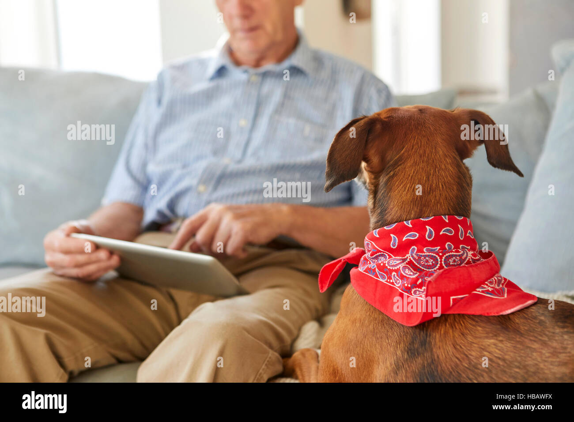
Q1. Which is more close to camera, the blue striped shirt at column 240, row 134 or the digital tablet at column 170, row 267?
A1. It looks like the digital tablet is nearer.

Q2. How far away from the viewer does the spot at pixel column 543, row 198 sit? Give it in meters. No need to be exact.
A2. I'd say 1.01 m.

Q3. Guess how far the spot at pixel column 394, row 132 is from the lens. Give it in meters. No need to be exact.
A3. Estimated at 0.69 m.

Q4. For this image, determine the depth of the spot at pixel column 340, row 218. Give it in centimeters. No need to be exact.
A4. Around 108 cm.

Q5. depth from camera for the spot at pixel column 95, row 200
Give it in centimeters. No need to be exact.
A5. About 139 cm from the camera.

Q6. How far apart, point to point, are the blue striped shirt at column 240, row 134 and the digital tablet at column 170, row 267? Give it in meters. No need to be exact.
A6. About 0.35 m, straight-line.

